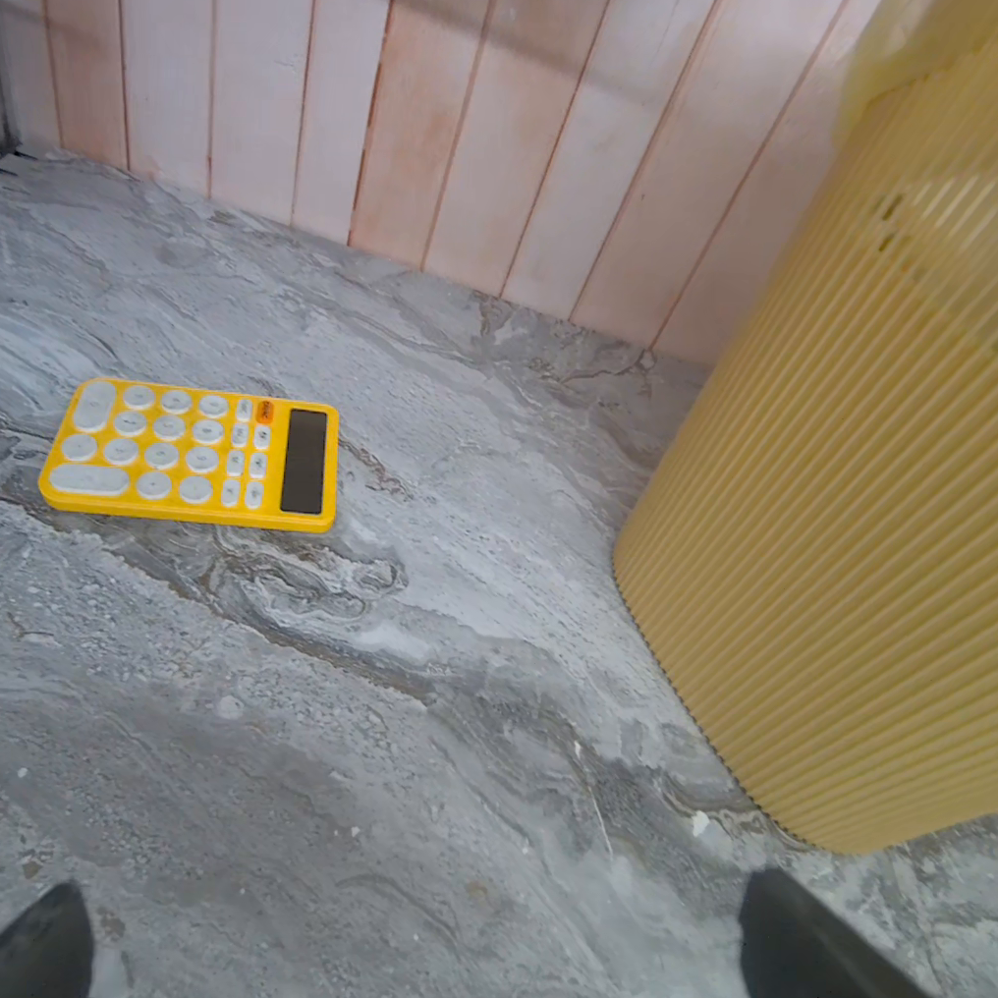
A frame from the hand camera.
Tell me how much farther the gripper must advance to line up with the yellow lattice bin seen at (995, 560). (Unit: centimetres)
roughly 11.2 centimetres
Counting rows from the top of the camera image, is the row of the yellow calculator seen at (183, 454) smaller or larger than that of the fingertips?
smaller
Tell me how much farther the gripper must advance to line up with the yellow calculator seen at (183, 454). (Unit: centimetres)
roughly 25.2 centimetres
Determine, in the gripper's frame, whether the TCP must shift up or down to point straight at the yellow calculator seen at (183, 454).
down
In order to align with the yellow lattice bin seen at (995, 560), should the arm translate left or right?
right
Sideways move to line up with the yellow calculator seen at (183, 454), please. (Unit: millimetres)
119 millimetres to the left
